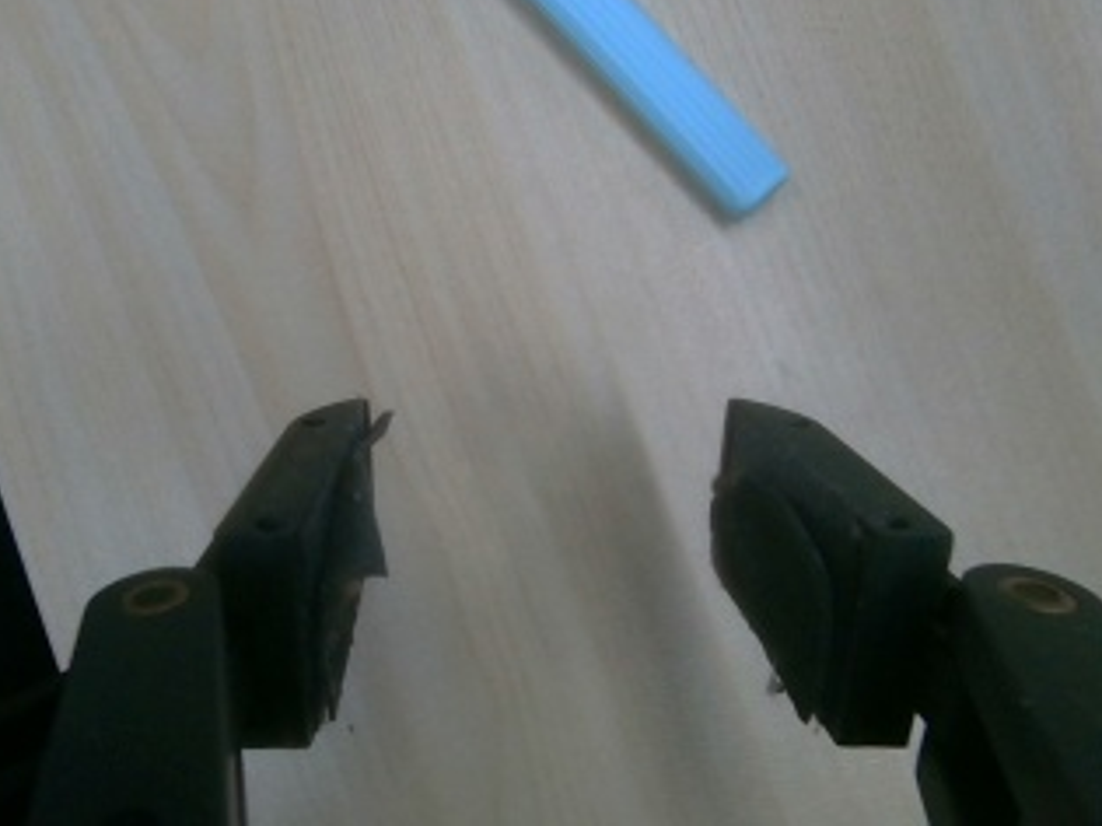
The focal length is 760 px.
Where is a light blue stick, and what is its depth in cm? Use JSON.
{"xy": [652, 75], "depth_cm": 12.9}
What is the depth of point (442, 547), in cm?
13.9
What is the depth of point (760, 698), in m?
0.14
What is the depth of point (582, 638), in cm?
13.7
